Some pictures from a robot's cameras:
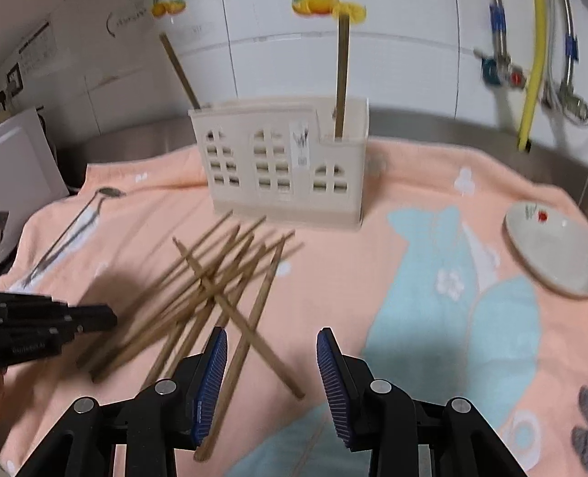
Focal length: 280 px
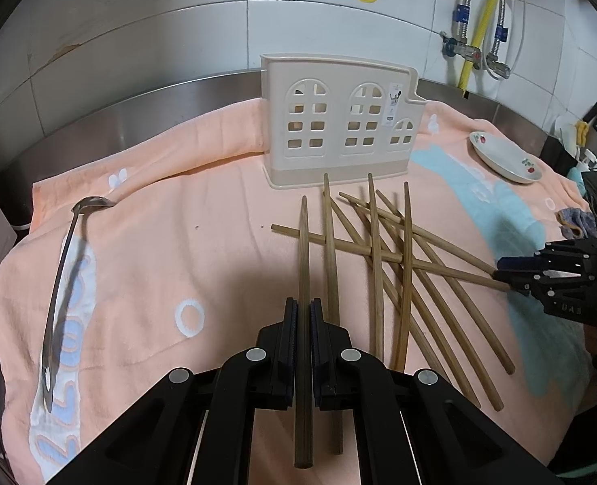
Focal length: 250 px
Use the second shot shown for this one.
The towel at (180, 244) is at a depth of 8.2 in.
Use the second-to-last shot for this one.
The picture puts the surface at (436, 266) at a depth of 10.5 in.
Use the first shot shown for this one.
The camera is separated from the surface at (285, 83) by 14.5 in.
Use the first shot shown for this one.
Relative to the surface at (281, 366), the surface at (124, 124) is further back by 10.0 in.
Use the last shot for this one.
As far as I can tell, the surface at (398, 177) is 11.9 in from the camera.
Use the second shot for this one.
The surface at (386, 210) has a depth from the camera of 9.7 in.
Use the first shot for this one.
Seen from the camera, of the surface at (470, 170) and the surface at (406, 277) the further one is the surface at (470, 170).
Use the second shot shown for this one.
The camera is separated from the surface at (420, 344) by 6.0 in.
